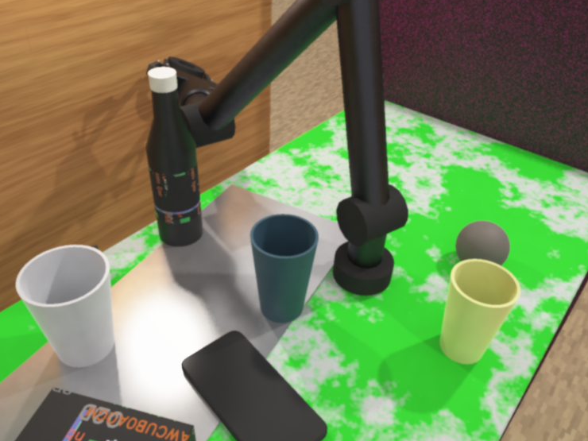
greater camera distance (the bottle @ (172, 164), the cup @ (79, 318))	the bottle
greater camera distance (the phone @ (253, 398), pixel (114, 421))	the phone @ (253, 398)
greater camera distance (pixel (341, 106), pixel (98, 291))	pixel (341, 106)
